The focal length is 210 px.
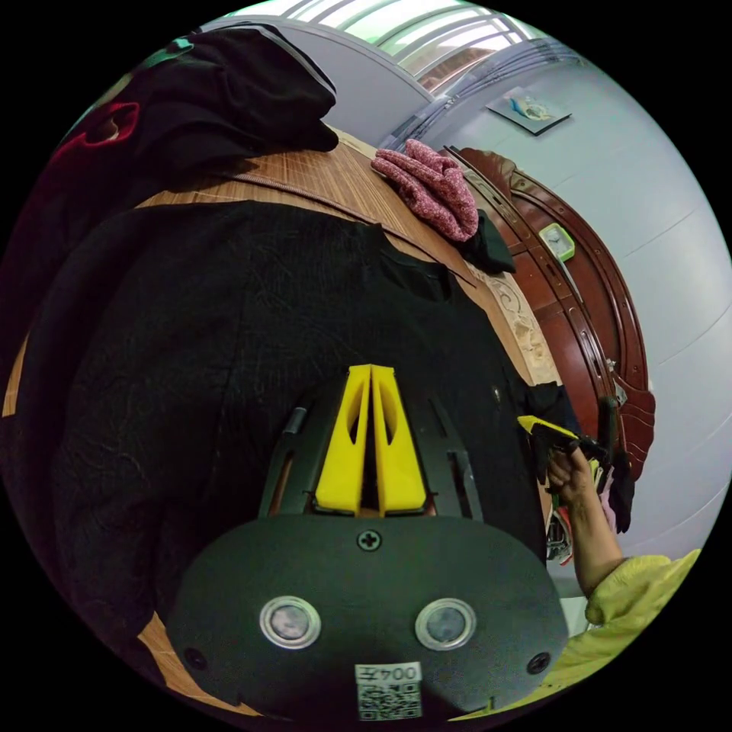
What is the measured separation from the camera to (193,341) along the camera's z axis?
0.102m

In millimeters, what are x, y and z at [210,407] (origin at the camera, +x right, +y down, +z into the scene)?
(-85, 19, 96)

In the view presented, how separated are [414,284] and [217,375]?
28.9 centimetres

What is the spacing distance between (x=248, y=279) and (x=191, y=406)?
0.101m

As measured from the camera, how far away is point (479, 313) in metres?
0.434

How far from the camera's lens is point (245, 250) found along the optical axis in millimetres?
143

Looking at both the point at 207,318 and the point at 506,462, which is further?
the point at 506,462

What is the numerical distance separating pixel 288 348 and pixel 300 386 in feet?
0.094

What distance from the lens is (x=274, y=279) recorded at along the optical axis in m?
0.154

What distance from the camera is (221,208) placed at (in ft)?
0.431

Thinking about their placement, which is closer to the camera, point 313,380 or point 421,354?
point 313,380

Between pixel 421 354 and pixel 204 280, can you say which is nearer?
pixel 204 280

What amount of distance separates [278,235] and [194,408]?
0.168 metres

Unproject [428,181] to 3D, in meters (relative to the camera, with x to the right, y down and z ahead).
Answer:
(0.184, -0.571, 0.480)

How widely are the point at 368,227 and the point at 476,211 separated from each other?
593 millimetres

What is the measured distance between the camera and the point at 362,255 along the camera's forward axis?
24.3 cm

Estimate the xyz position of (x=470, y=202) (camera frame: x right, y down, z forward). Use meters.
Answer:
(0.331, -0.547, 0.519)

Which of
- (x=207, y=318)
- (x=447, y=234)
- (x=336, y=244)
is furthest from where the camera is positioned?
(x=447, y=234)

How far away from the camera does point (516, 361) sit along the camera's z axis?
2.114ft

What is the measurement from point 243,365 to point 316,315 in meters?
0.074

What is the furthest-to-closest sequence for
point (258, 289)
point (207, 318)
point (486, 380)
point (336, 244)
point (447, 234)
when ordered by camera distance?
point (447, 234) → point (486, 380) → point (336, 244) → point (258, 289) → point (207, 318)

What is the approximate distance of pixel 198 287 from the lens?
112 millimetres

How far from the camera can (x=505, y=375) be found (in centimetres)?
40.3
